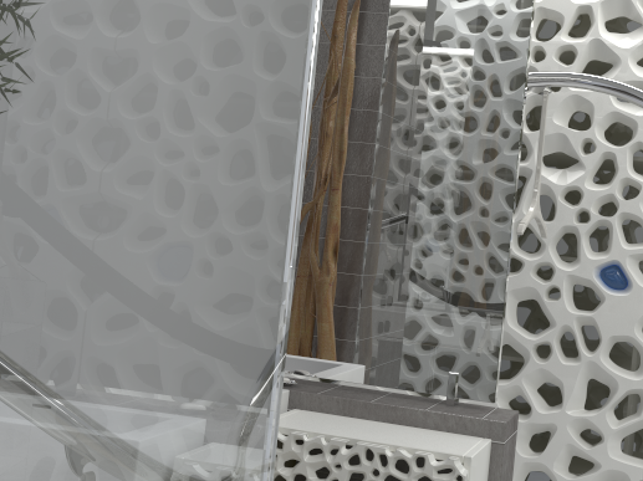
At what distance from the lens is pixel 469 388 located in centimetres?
266

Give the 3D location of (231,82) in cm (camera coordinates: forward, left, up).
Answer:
(90, 7, 13)

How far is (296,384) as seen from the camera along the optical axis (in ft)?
9.09

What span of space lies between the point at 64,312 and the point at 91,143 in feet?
0.35

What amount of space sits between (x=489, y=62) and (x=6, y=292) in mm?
2159

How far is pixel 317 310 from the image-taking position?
279 cm

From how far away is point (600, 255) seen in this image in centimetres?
478

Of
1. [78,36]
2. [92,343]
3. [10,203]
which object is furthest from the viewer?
[92,343]

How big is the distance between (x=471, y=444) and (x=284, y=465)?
41 cm

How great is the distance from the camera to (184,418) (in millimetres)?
880

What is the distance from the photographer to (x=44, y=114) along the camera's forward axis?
0.65 meters

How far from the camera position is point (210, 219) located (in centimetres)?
89

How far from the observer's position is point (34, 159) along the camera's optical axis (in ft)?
2.12

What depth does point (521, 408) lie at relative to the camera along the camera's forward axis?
5983 millimetres

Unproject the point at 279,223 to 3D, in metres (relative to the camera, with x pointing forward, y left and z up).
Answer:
(1.03, 0.04, 0.02)

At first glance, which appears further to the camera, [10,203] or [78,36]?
[78,36]

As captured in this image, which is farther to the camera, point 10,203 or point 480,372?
point 480,372

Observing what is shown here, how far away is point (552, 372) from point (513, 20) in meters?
2.50

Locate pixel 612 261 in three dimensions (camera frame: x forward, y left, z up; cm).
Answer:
(475, -126, -9)

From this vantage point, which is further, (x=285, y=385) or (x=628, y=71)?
(x=628, y=71)

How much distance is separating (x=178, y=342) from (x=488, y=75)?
1.94 m

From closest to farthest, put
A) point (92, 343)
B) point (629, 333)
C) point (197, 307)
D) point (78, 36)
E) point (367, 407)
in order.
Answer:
point (78, 36)
point (92, 343)
point (197, 307)
point (367, 407)
point (629, 333)

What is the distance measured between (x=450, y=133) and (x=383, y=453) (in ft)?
2.67
